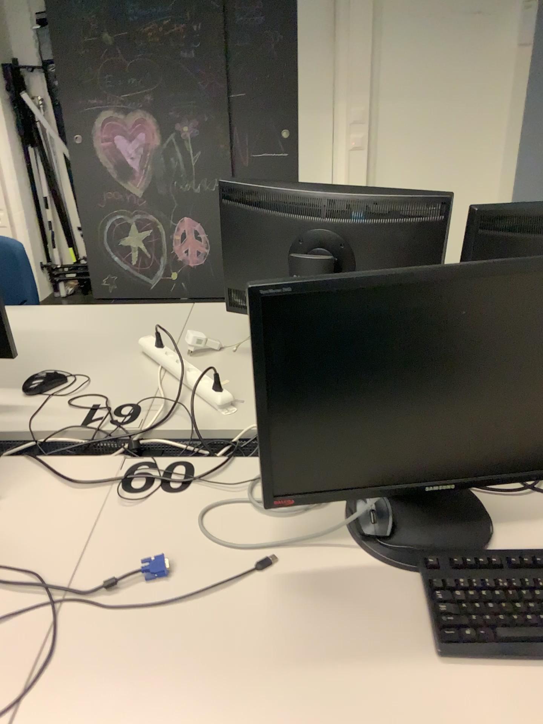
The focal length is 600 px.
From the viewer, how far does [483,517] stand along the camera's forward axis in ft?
3.43

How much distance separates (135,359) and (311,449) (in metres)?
0.91

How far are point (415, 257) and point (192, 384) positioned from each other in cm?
62

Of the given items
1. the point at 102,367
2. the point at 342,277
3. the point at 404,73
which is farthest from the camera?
the point at 404,73

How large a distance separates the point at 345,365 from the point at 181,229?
3.27 m

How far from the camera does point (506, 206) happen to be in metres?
1.35

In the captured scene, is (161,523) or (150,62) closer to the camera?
(161,523)

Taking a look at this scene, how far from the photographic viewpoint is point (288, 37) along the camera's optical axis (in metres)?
3.49

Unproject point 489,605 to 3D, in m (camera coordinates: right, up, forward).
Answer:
(0.31, -0.36, 0.85)

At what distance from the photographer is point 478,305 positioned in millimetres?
837

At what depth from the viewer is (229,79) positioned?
3584 mm

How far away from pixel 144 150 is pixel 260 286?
3280 mm

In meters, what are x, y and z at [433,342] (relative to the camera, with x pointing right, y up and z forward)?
(0.23, 0.02, 0.86)

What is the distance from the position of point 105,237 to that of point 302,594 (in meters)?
3.55

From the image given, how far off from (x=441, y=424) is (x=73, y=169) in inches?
145

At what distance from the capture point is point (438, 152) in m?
3.65

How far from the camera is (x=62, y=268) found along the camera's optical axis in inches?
168

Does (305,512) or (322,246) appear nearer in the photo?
(305,512)

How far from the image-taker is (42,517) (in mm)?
1098

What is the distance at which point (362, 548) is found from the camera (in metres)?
1.00

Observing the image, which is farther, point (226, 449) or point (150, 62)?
point (150, 62)

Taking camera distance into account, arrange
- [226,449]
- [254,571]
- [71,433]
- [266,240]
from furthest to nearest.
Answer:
[266,240], [71,433], [226,449], [254,571]

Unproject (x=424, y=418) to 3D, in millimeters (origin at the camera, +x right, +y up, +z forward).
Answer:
(233, -97, 908)
